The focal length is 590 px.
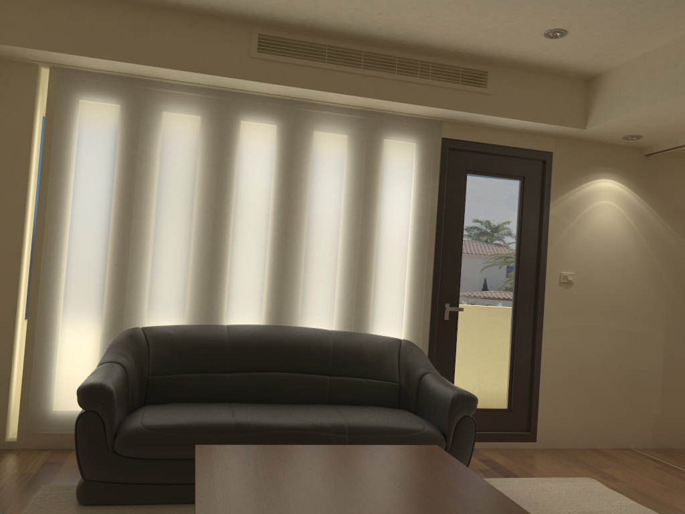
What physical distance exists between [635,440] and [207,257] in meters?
3.93

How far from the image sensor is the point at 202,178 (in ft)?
14.0

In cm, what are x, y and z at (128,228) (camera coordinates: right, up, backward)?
(-150, 20, -414)

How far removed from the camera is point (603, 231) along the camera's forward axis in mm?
5090

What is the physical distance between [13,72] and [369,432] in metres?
3.33

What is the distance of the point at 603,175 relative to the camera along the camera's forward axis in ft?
16.7

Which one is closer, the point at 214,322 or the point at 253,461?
the point at 253,461

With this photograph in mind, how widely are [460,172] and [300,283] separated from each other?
1589 millimetres

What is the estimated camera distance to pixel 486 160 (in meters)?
4.86

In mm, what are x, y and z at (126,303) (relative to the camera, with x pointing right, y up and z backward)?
(-1503, -324, -4133)

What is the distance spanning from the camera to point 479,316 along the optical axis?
4.86 metres

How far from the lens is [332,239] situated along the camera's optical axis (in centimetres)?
449

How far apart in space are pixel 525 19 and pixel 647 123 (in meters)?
1.40

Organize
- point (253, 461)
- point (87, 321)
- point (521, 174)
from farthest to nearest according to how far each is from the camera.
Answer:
point (521, 174)
point (87, 321)
point (253, 461)

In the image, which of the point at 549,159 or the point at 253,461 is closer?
the point at 253,461

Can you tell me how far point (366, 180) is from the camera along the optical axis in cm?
457

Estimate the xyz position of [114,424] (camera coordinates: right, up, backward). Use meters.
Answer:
(-1.21, -0.89, -3.14)

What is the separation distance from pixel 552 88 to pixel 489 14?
3.95 feet

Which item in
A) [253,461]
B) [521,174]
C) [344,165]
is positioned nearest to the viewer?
[253,461]

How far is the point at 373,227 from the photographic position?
4574mm

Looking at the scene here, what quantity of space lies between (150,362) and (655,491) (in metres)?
3.47

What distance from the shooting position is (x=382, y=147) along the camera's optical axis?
4.60 m
